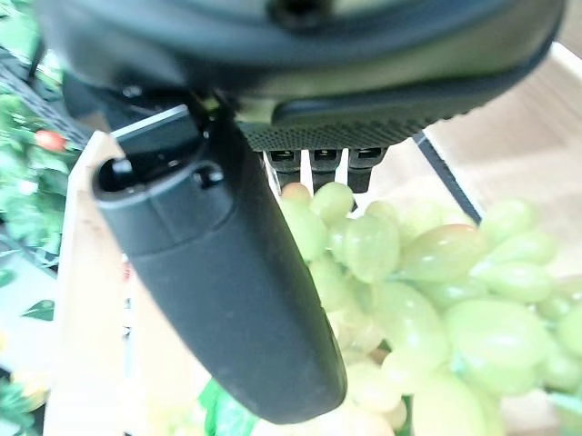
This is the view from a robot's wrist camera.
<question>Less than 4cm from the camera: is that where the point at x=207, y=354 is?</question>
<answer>no</answer>
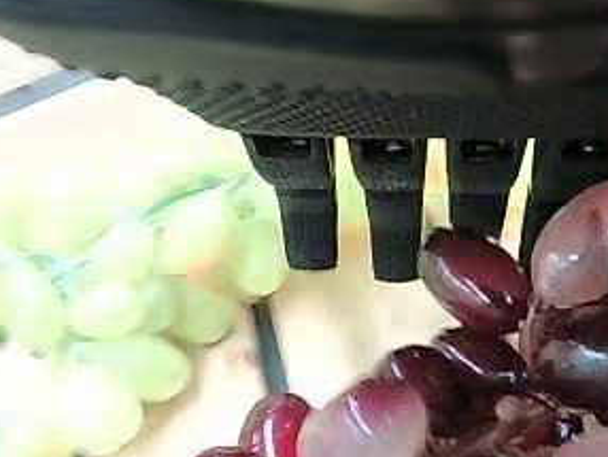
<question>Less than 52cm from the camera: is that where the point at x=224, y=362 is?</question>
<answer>yes</answer>
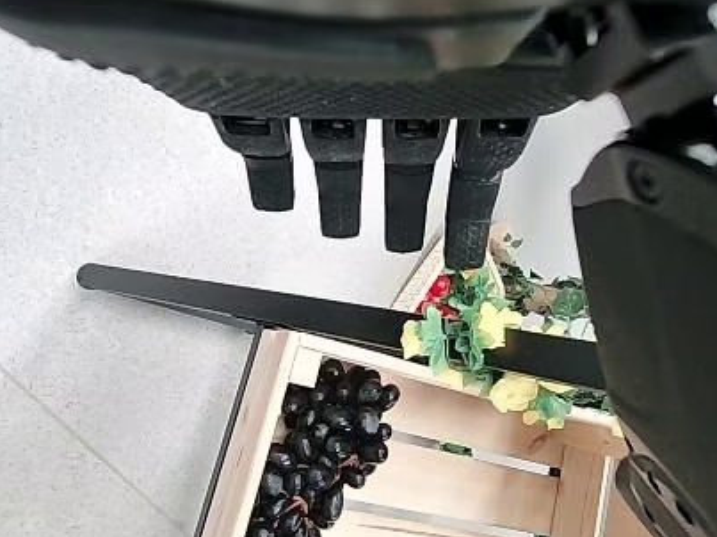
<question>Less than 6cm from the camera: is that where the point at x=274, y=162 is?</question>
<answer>no</answer>
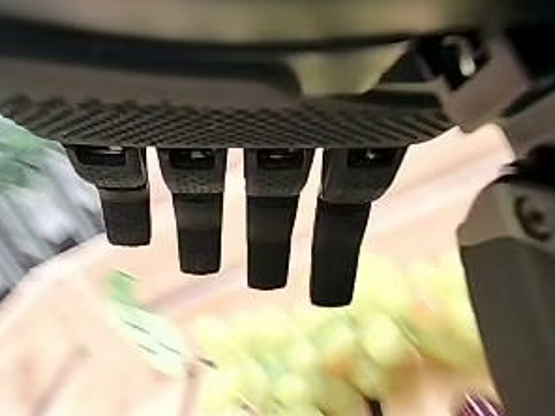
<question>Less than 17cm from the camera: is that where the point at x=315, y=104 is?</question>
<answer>yes</answer>
